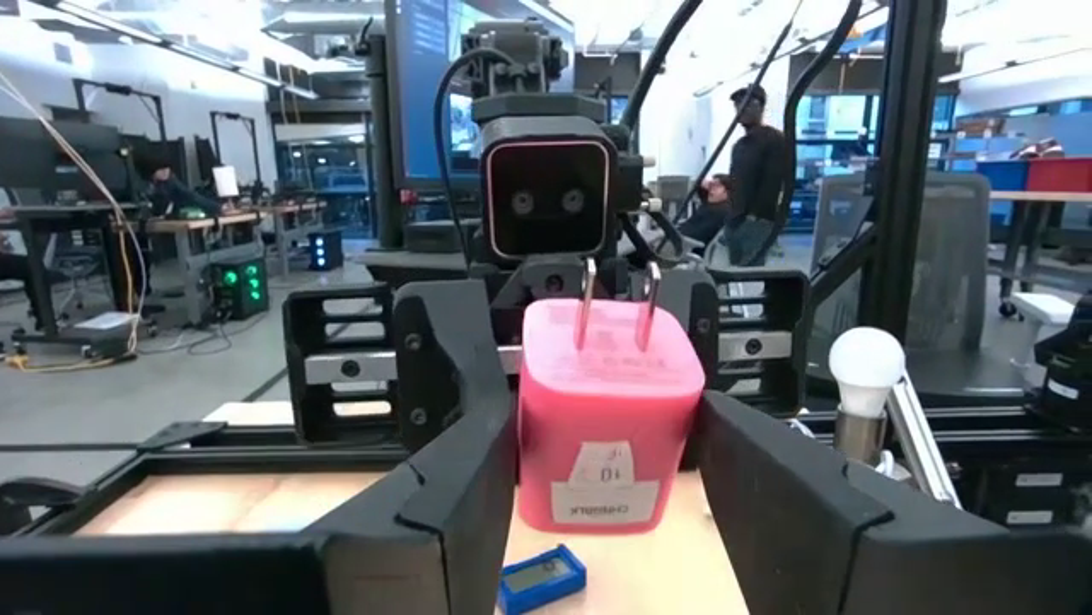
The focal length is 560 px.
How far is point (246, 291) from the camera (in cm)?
452.0
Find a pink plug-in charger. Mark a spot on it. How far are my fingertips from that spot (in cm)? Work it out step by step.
Where the fingertips would meet: at (601, 410), depth ≈ 11.0 cm
Pink plug-in charger: at (611, 376), depth ≈ 10.0 cm
Forward = object depth − fingertip depth = 10.0 − 11.0 = -1.0 cm
Right of the fingertips ≈ 0.1 cm
Down from the fingertips ≈ -0.8 cm
Straight-line distance = √(forward² + right² + down²) = √((-1.0)² + 0.1² + (-0.8)²) = 1.3 cm
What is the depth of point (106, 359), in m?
3.507
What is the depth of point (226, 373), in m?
3.283
